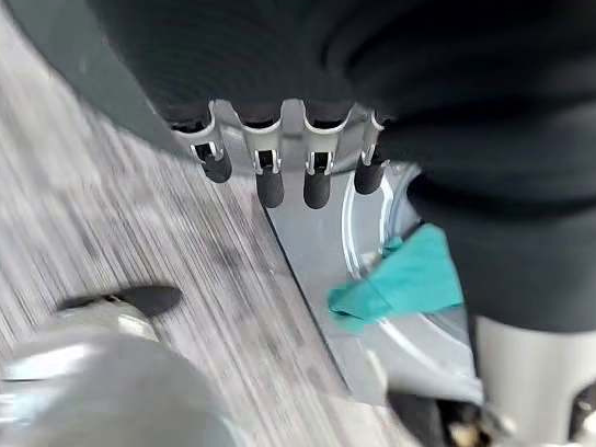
I want to know how far the spot at pixel column 101, row 155 is from the spot at pixel column 411, row 275. (in centimetres)
It's about 55.6 centimetres.
Guess how far the spot at pixel column 311, row 313 is from the lens. (in centimetres)
Roughly 74.9 centimetres.
What's the camera depth reading for the spot at pixel column 593, row 341? (in centimetres)
Estimated at 6.6 centimetres.
Can you estimate how far the spot at pixel column 311, row 313 is from the spot at pixel column 593, row 341? (in centimetres)
Approximately 70.5 centimetres.
From where this photo was taken, how far away is the spot at pixel column 411, row 275? (in centimetres)
Around 52.3 centimetres.
Tell me the distance from the viewpoint to the spot at pixel column 72, row 147. (in centimetres)
Approximately 59.3 centimetres.
